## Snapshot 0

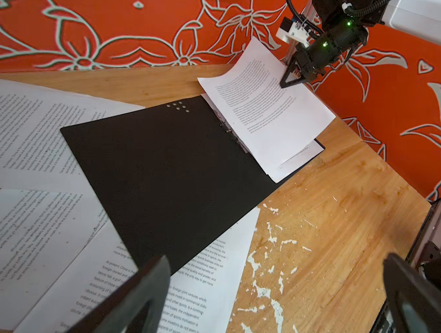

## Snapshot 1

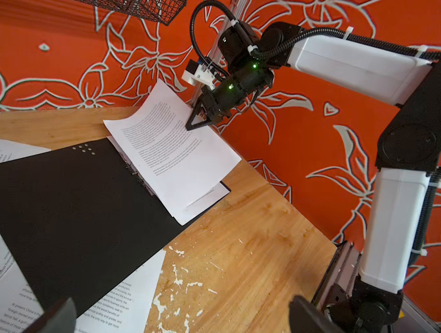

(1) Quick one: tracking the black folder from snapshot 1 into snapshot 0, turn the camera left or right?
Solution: right
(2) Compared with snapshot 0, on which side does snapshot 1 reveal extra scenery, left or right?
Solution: right
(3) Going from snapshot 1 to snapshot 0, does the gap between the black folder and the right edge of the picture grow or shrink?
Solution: shrink
